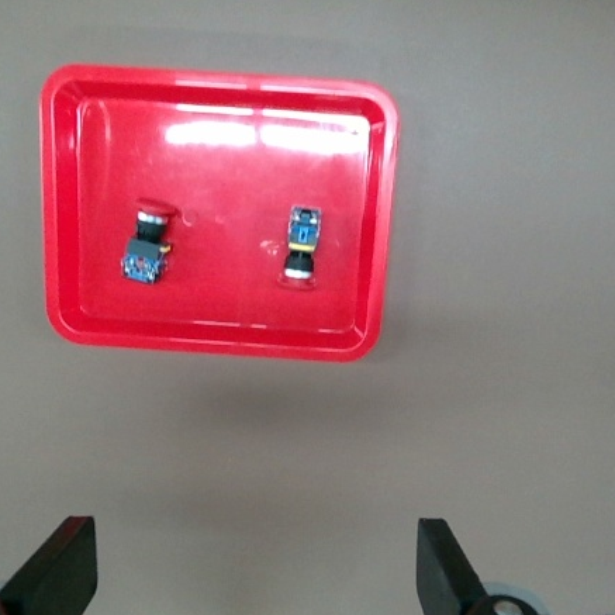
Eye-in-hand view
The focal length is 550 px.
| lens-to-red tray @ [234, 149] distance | 0.532 meters |
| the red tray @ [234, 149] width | 0.331 meters |
